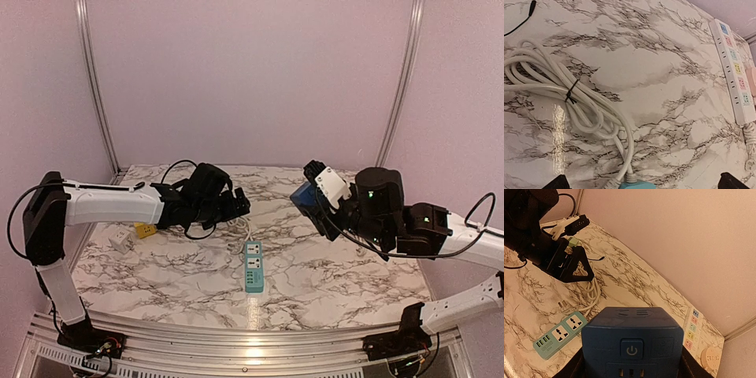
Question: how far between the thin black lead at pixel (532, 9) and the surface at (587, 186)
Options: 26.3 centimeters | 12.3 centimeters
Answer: 26.3 centimeters

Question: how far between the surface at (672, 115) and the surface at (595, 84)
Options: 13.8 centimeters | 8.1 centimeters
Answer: 13.8 centimeters

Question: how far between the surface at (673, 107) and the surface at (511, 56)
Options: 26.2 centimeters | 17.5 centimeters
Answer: 26.2 centimeters

